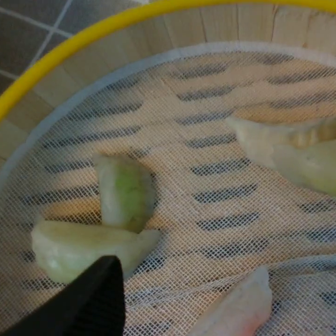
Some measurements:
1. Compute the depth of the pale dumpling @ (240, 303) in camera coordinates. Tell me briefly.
17.9 centimetres.
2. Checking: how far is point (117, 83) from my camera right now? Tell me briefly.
Roughly 23.7 centimetres.
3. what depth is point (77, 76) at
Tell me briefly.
I'd estimate 22.4 centimetres.
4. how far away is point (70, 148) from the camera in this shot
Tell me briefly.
It's roughly 22.9 centimetres from the lens.
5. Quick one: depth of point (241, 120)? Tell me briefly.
Close to 21.0 centimetres.
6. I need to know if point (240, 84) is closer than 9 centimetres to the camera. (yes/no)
No
